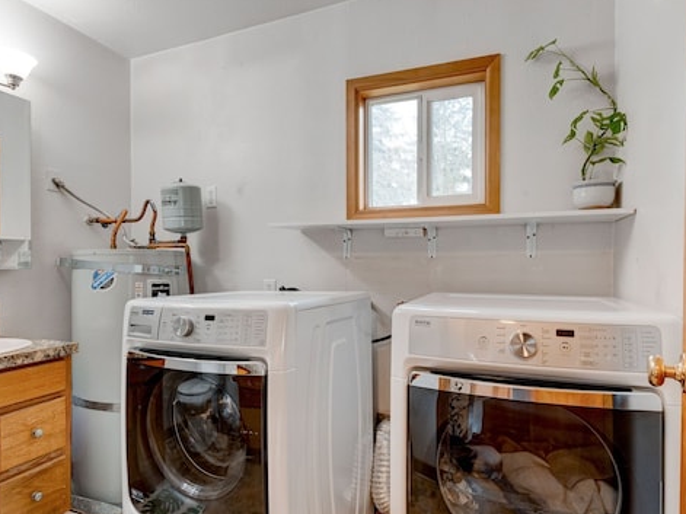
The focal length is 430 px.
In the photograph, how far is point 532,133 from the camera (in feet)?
6.29

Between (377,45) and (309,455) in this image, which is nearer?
(309,455)

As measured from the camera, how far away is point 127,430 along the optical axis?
4.86 feet

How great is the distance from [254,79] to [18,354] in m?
1.77

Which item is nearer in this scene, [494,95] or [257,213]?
[494,95]

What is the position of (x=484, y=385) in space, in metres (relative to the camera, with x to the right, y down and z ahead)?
(0.36, 0.33, 1.09)

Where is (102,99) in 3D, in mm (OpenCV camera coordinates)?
(-1427, -928, 2562)

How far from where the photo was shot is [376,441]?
193 centimetres

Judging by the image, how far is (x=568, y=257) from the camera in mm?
1863

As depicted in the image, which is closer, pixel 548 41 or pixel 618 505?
pixel 618 505

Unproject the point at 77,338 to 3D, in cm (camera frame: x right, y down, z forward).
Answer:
(-133, 41, 210)

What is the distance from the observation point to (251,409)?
1.30 m

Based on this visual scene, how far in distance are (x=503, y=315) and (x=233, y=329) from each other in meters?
0.79

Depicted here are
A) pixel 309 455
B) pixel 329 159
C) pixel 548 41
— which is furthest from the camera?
pixel 329 159

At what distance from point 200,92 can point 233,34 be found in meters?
0.38

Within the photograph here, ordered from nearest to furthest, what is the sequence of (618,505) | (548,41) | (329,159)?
(618,505) → (548,41) → (329,159)

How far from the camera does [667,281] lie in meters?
1.18

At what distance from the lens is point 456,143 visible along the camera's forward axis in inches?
82.3

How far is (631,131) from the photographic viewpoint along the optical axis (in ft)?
5.13

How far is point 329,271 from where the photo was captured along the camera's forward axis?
2.23 m

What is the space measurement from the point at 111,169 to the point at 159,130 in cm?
38

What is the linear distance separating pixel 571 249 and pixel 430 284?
613 mm

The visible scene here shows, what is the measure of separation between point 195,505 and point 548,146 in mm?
1958
